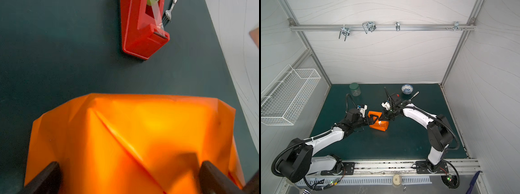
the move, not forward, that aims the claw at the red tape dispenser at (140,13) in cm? 2.0 to the right and 7.5 up
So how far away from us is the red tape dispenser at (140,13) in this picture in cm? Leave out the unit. 24.0
